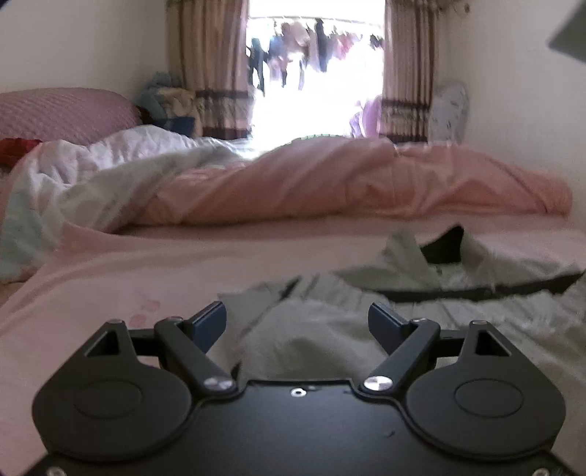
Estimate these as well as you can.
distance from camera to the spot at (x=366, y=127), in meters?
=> From the lens, the spot at (x=366, y=127) is about 2.428 m away.
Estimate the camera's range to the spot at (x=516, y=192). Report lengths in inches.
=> In this image, the depth of the spot at (x=516, y=192) is roughly 25.6 in.
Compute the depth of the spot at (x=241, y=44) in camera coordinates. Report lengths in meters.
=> The spot at (x=241, y=44) is at a depth of 1.764 m.
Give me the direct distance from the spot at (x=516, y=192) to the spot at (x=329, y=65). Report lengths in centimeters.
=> Going straight from the spot at (x=516, y=192) to the spot at (x=329, y=65) covers 244.7 cm.
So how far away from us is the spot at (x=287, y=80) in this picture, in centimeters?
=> From where the picture was taken, the spot at (x=287, y=80) is about 251.4 cm away.
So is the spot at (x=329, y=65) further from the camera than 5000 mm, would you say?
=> nope
